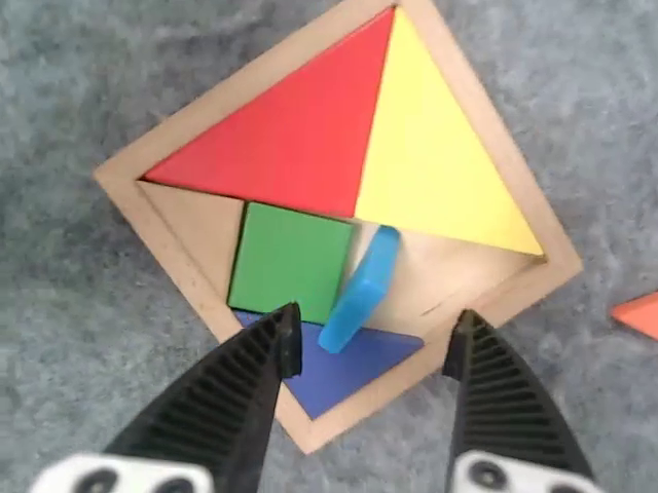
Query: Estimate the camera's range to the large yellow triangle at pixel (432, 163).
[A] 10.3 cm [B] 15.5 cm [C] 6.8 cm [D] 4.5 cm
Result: B
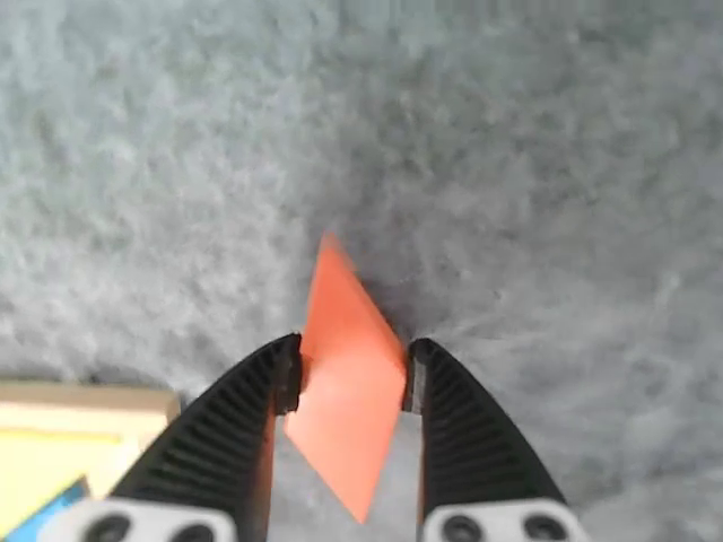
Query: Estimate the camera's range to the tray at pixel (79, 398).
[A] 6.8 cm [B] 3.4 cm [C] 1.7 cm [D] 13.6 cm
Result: D
